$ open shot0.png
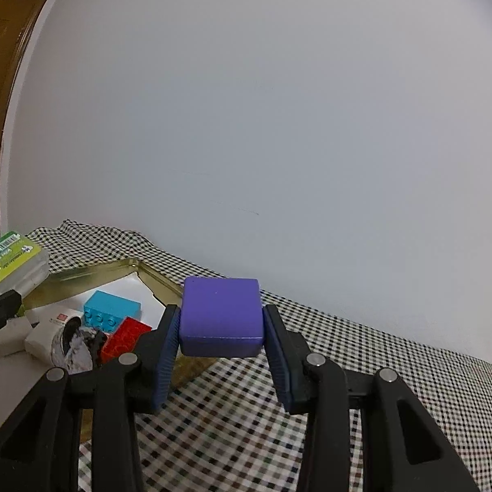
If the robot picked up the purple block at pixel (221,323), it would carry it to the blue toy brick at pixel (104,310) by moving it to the left in the frame.
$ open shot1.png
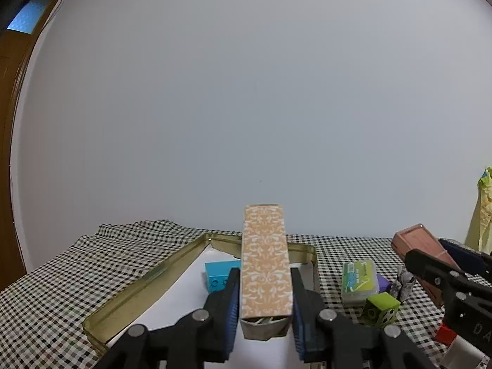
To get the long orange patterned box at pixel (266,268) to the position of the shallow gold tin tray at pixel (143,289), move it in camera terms 148 mm to the left, 64 mm down and 117 mm forward.
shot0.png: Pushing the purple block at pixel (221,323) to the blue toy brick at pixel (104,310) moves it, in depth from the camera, farther
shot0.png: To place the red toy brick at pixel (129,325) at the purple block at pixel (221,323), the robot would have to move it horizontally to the right in the image.
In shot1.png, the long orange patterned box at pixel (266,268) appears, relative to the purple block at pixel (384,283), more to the left.
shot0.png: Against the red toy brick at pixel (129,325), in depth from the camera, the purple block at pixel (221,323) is closer.
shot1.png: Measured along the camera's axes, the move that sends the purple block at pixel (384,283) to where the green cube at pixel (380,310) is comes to 44 mm to the left, 4 mm down and 70 mm back.
